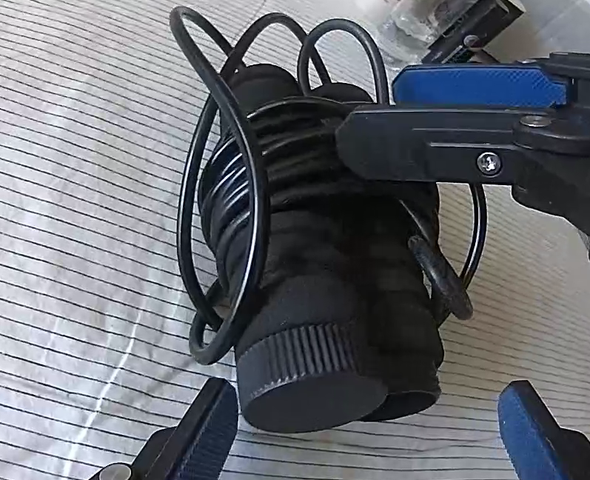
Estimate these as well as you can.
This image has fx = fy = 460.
Input: the depth at the spot at 164,63? Give it in metres. Round it. Number only.
Output: 0.16
Input: Find how much deeper the spot at 528,262 is than the spot at 146,187 in this image. Give it in metres. Round it. Number only.
Output: 0.09
Input: Distance from camera: which is greater, the spot at 452,433 or the spot at 218,217?
Output: spot at 452,433
Input: Give the depth of the spot at 565,379 relative to the camera. Give it in metres. Round it. Number only.
Output: 0.19
Input: Say the depth of the spot at 341,476. Give it in metres. Round it. Number only.
Output: 0.12
Input: Roughly how far is the spot at 565,379 from the spot at 218,217 in the actual scene? Give it in metres. Round it. Number only.
Output: 0.19
Input: Let me check the distance from the spot at 341,476 to the spot at 528,262. Give it in metres. Round it. Number only.
Output: 0.16
